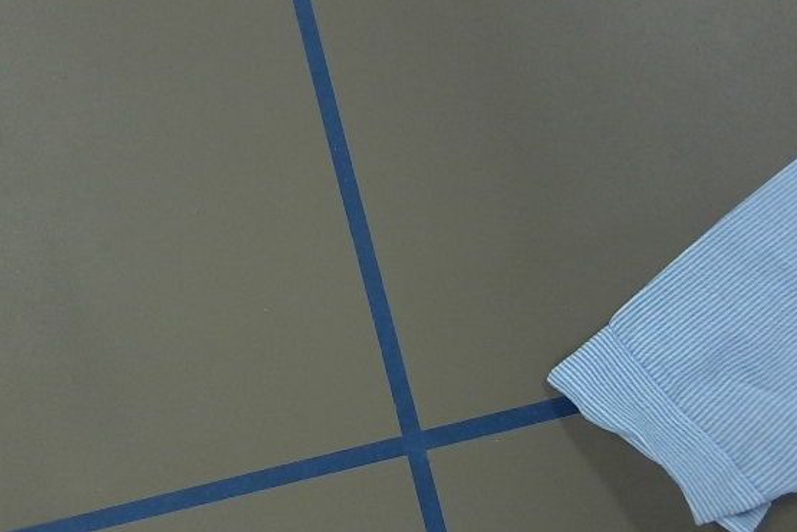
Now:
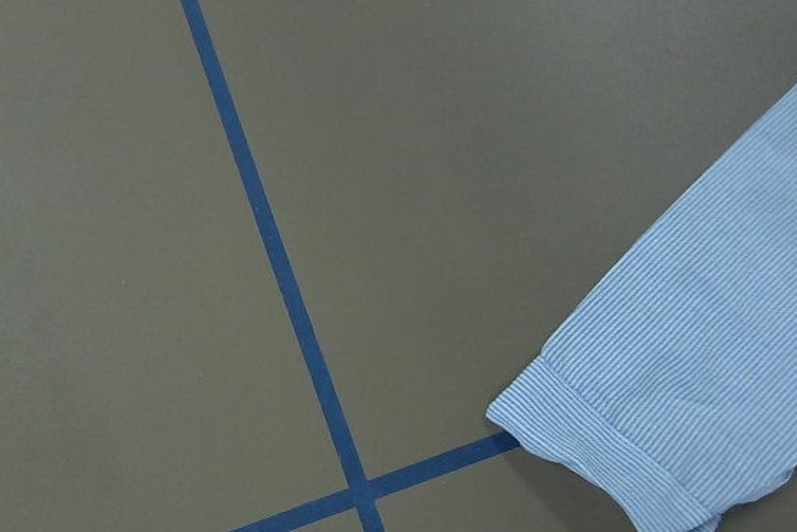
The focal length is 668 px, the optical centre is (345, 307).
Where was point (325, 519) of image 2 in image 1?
[375, 464]
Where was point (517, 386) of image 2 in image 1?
[582, 353]
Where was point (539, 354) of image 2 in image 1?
[607, 324]
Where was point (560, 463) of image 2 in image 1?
[618, 434]
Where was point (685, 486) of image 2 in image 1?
[742, 469]
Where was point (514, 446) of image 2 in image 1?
[572, 413]
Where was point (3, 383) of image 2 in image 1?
[68, 297]
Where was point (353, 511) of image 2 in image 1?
[404, 458]
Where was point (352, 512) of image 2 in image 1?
[403, 459]
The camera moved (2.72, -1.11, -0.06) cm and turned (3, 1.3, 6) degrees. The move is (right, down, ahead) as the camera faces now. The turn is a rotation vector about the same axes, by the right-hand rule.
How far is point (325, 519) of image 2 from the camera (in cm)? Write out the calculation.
Same point in image 1: (375, 464)
Lens distortion: small
With the camera's turn undone = (375, 464) rotated by (-3, -1.3, -6) degrees = (378, 498)
Disparity in x = 378 - 325 = 53 px
Pixels from centre = 378 - 345 = 33 px
Depth = (focal length * move right - pixels from centre * move ahead) / disparity = (668 * 2.72 - 33 * (-0.06)) / 53 = (1816.96 - (-1.98)) / 53 = 1818.94 / 53 = 34.3 cm
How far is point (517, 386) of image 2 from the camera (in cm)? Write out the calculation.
Same point in image 1: (582, 353)
Lens distortion: small
With the camera's turn undone = (582, 353) rotated by (-3, -1.3, -6) degrees = (571, 364)
Disparity in x = 571 - 517 = 54 px
Pixels from centre = 571 - 345 = 226 px
Depth = (focal length * move right - pixels from centre * move ahead) / disparity = (668 * 2.72 - 226 * (-0.06)) / 54 = (1816.96 - (-13.56)) / 54 = 1830.52 / 54 = 33.9 cm
